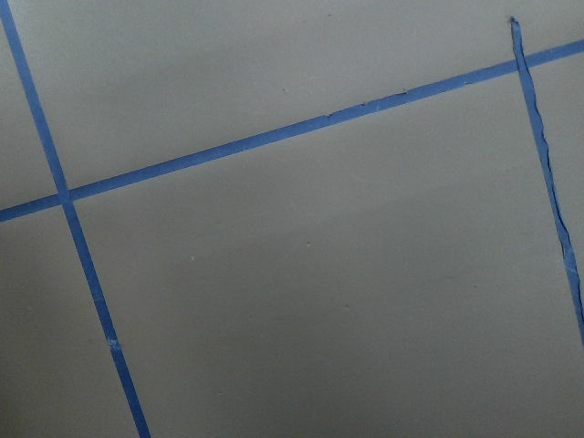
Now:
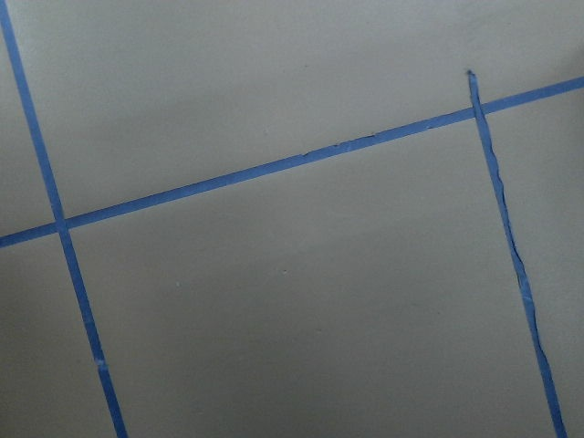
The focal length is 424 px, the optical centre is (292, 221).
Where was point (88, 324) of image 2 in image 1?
[97, 302]
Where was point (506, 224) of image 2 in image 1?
[551, 189]
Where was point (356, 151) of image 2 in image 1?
[385, 111]
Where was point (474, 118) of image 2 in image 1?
[517, 71]
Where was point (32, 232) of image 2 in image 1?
[33, 204]
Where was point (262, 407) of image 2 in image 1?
[285, 387]
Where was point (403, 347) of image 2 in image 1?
[436, 323]
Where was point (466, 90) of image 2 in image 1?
[509, 40]
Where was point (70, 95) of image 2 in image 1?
[68, 52]
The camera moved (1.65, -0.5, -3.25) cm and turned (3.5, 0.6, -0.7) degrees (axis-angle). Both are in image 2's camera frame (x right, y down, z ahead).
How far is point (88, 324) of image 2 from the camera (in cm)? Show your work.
In image 1: (97, 302)
Lens distortion: small
Without the rotation = (97, 302) rotated by (-3.5, -0.6, 0.7) degrees = (88, 327)
Disparity in y = 327 − 324 = 3 px, too small to triangulate
Estimated depth ≈ 39.8 cm
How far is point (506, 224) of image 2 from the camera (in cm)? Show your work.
In image 1: (551, 189)
Lens distortion: small
Without the rotation = (551, 189) rotated by (-3.5, -0.6, 0.7) degrees = (545, 218)
Disparity in x = 545 − 506 = 39 px
Pixels from centre = 545 − 292 = 253 px
Depth = (focal length × move right − pixels from centre × move ahead) / disparity = (424 × 1.65 − 253 × (-3.25)) / 39 = (699.6 − (-822.25)) / 39 = 1521.85 / 39 = 39.0 cm
